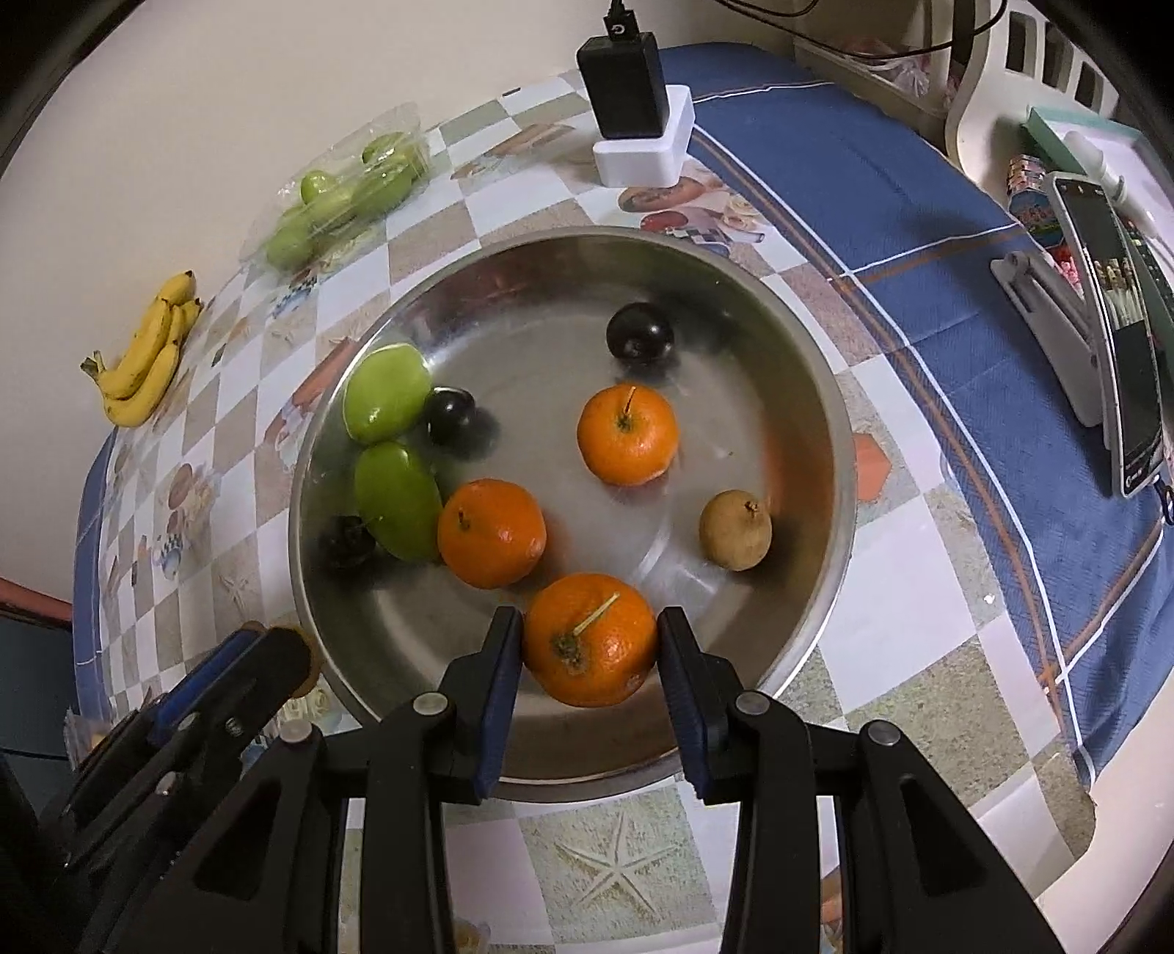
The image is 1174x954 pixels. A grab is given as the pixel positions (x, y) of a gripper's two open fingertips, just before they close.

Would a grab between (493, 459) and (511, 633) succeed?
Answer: Yes

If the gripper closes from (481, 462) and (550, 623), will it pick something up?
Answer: Yes

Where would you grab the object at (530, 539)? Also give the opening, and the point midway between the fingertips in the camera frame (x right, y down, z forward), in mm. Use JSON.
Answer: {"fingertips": [[476, 613], [540, 470]], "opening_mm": 61, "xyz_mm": [-30, 14, 172]}

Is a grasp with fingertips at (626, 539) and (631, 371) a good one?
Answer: Yes

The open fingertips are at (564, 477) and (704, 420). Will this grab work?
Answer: Yes

